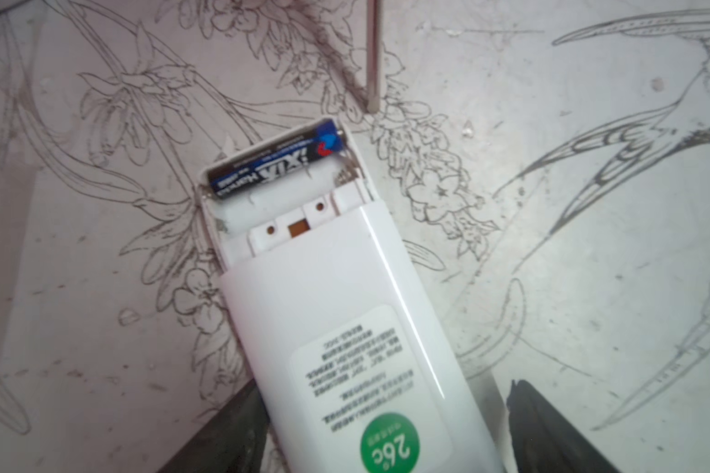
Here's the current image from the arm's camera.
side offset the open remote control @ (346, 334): Left by 1.1 cm
